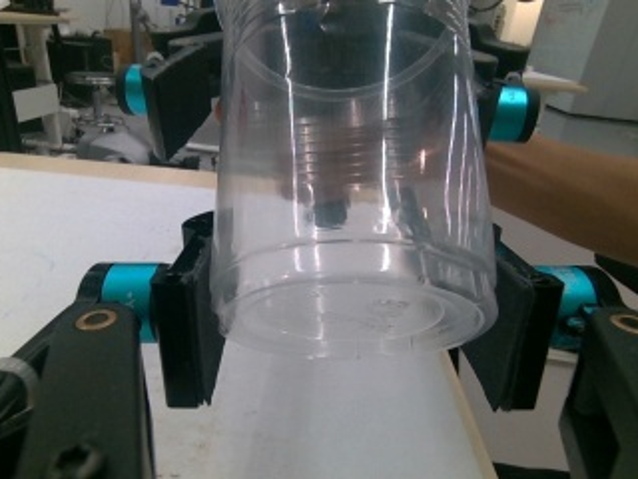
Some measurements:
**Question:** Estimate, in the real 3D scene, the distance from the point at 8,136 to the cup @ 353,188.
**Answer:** around 142.6 centimeters

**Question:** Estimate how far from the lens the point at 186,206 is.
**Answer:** around 47.9 centimeters

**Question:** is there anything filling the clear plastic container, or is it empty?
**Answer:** it looks empty

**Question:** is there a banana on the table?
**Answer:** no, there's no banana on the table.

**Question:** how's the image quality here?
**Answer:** a bit soft and grainy

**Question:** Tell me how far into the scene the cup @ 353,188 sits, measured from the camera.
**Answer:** around 8.0 centimeters

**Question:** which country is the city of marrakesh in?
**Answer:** marrakesh is in morocco.

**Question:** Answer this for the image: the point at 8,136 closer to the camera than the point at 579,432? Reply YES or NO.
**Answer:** NO

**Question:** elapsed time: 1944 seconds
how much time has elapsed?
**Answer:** 1944 seconds have elapsed.

